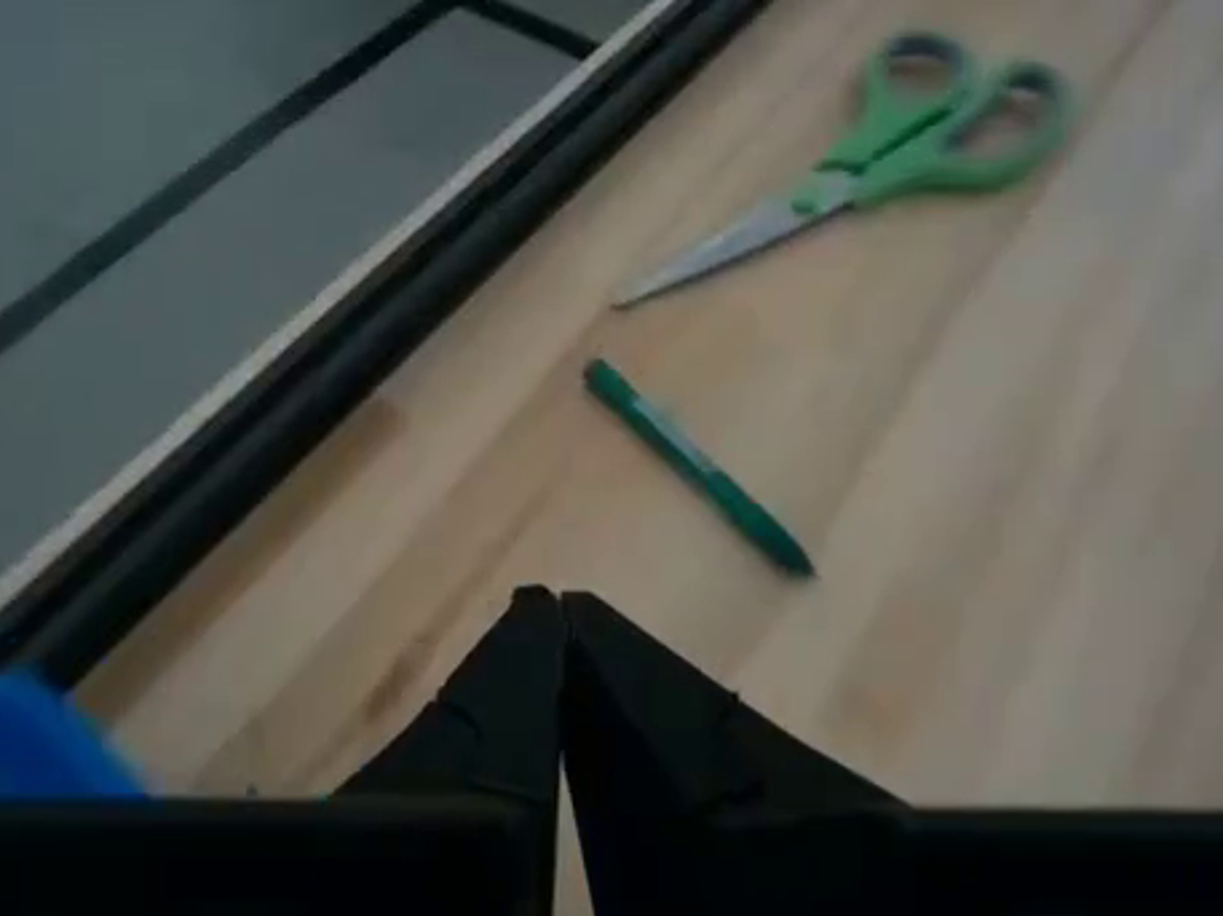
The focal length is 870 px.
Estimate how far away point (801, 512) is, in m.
0.242
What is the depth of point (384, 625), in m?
0.228
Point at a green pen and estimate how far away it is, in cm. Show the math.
Position in the image: (608, 387)
Opposite edges: (586, 366), (810, 574)
Size in pixels = sqrt((810 - 586)**2 + (574 - 366)**2) = 306 px
Physical size ~ 8.7 cm
Distance from the camera = focal length * physical size / size in pixels = 870 * 8.7 / 306 = 24.7 cm
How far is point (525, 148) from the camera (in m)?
0.293
